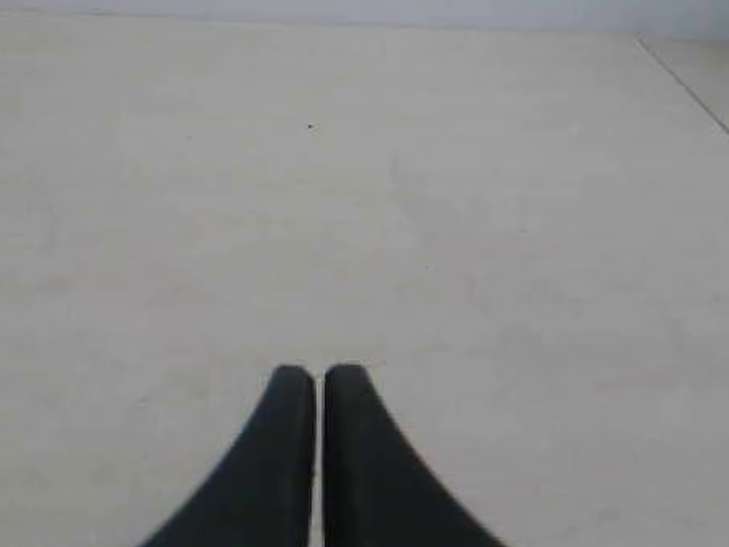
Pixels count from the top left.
The camera depth at point [116, 539] is 11.0 in.
Between point [421, 229] and point [526, 49], the greater distance from the camera belongs to point [526, 49].
In this image, the depth of point [583, 236] is roughly 17.7 in.
Of point [78, 502] and point [275, 221], the shallower in depth is point [78, 502].
By my estimate, point [385, 158] is 19.3 in from the camera.
In the real scene, point [526, 49] and point [275, 221] are separated by 12.8 in, point to point.
